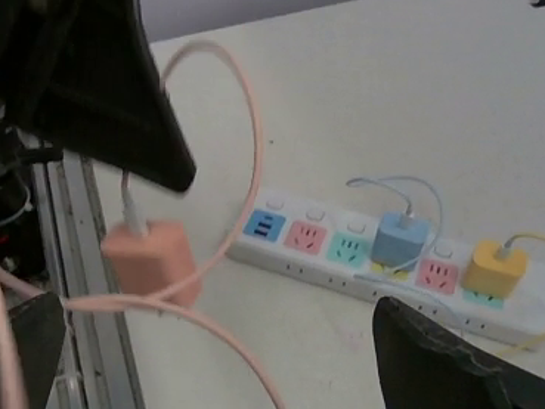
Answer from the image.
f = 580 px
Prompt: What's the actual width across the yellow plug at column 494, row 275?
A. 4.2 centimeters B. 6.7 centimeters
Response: A. 4.2 centimeters

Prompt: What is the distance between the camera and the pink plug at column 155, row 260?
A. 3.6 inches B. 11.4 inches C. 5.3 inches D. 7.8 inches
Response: B. 11.4 inches

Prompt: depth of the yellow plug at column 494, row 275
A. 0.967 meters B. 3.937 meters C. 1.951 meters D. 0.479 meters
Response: D. 0.479 meters

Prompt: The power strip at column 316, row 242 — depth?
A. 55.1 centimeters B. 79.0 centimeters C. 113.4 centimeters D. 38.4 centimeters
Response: A. 55.1 centimeters

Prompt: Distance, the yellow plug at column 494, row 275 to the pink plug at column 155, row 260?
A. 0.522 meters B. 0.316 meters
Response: B. 0.316 meters

